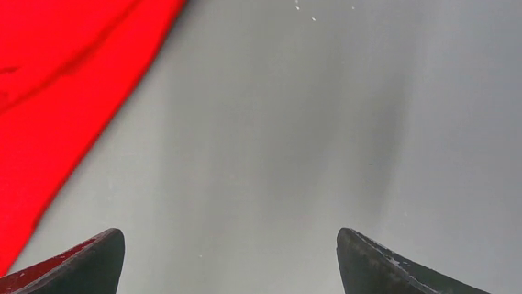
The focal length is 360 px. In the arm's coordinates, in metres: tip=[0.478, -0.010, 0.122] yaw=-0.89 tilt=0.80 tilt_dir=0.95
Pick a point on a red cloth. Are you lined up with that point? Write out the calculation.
Red cloth: at (49, 43)
Where the gripper would land, going straight down: (270, 202)
Offset right in the image ≈ -0.165 m
Offset up in the image ≈ 0.111 m
Image right, in the arm's axes = (cos(yaw), sin(yaw)) = (cos(-0.89), sin(-0.89)) = (0.629, -0.777)
Image up, in the arm's axes = (-sin(yaw), cos(yaw)) = (0.777, 0.629)
Move = offset right × image right + offset up × image up = -0.165 × (0.629, -0.777) + 0.111 × (0.777, 0.629) = (-0.018, 0.198) m
New position = tip + move = (0.478, -0.010) + (-0.018, 0.198) = (0.460, 0.188) m
Length of the move = √((-0.018)² + 0.198²) = 0.199 m
Lined up (within 0.02 m)? 0.199 ≥ 0.02, so no
